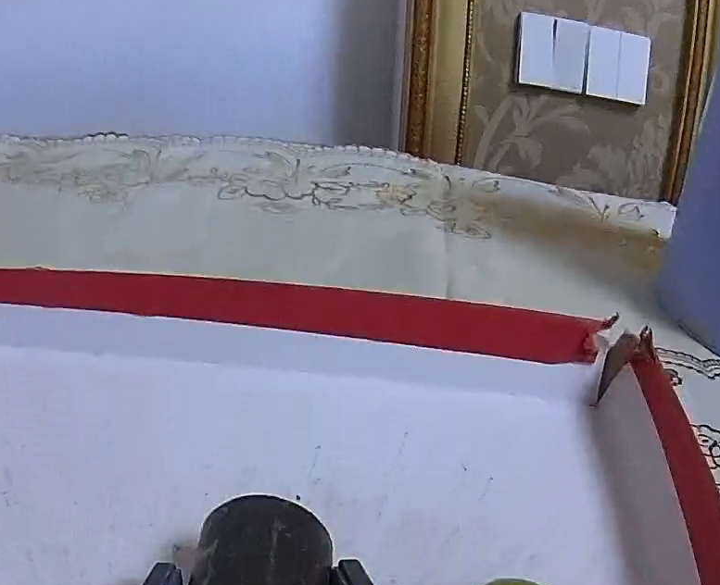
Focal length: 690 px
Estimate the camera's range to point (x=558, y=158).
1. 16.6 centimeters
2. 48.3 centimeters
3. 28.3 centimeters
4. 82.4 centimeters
4. 82.4 centimeters
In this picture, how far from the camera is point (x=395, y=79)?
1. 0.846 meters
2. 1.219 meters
1. 0.846 meters
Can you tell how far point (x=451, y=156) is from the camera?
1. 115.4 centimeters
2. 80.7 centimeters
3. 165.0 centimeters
2. 80.7 centimeters
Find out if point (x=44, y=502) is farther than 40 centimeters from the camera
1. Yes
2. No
2. No
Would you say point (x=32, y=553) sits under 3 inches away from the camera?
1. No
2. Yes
1. No
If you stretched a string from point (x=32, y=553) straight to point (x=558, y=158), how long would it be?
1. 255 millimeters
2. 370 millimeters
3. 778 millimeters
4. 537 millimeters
3. 778 millimeters
